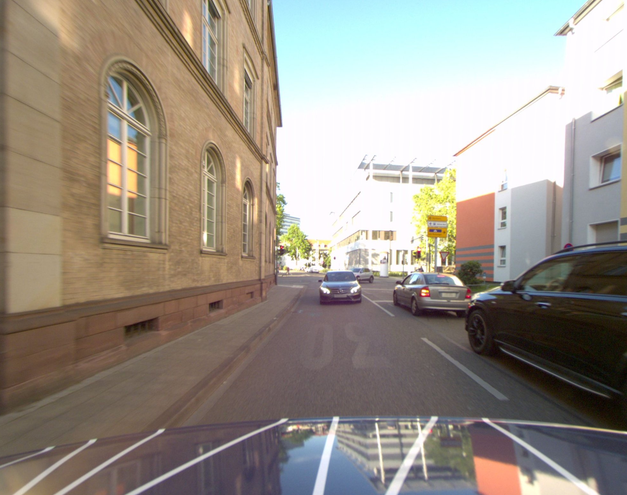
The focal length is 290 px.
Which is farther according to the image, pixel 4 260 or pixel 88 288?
pixel 88 288

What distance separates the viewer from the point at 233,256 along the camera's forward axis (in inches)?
363

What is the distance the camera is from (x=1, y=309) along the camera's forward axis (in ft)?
9.92

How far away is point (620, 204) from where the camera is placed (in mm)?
9885

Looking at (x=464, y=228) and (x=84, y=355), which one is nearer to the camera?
(x=84, y=355)

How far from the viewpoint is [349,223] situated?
70.1 meters

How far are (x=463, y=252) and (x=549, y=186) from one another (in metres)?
9.55

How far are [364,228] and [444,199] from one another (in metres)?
18.8

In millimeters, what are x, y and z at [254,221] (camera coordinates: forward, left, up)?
(11523, 2193, 948)

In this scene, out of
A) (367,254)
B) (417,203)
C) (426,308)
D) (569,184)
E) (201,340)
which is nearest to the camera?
(201,340)

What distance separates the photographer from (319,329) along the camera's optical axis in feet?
25.9

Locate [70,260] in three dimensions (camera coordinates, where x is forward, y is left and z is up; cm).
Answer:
(387, 299, -18)

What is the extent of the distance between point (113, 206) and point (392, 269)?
5500cm

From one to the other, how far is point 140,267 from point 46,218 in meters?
1.72

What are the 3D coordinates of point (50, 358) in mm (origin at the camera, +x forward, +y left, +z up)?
(3357, 2872, -1230)

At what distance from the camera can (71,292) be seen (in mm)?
3851

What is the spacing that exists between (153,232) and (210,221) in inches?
114

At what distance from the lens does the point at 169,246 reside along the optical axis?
6.19 metres

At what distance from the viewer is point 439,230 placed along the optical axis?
2058 cm

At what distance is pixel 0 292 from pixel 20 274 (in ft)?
0.78

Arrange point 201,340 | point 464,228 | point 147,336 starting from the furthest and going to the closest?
1. point 464,228
2. point 201,340
3. point 147,336

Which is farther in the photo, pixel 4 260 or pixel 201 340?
pixel 201 340

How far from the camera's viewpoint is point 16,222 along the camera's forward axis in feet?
10.5
